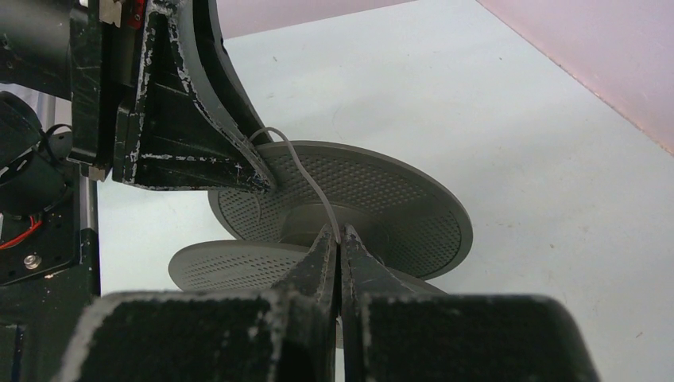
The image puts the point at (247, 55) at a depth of 22 inches.
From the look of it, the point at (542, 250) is 15 inches from the camera.
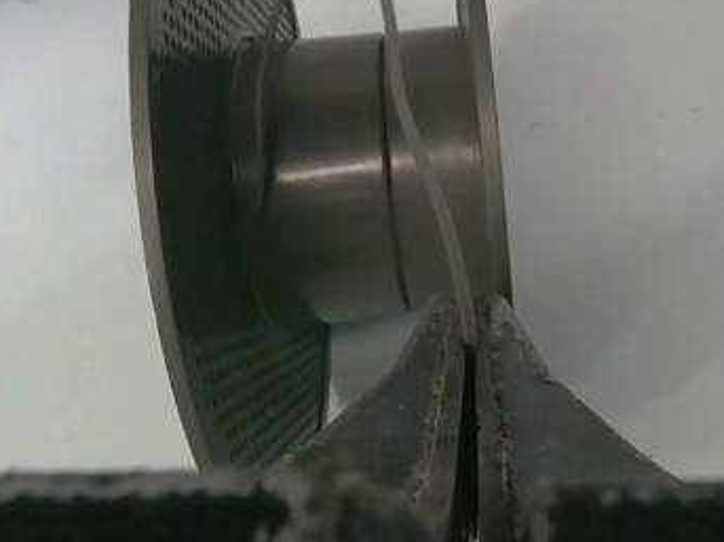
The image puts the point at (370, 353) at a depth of 14 inches.
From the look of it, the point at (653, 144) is 14 inches from the camera.
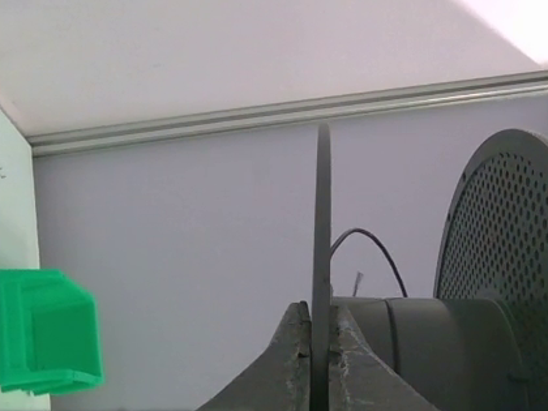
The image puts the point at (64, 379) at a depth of 25 inches.
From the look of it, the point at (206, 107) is 38 inches from the camera.
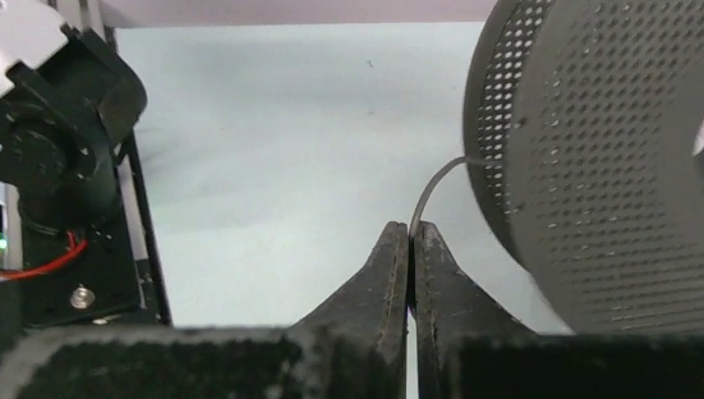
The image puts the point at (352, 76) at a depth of 26 inches.
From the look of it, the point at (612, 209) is 8 inches from the camera.
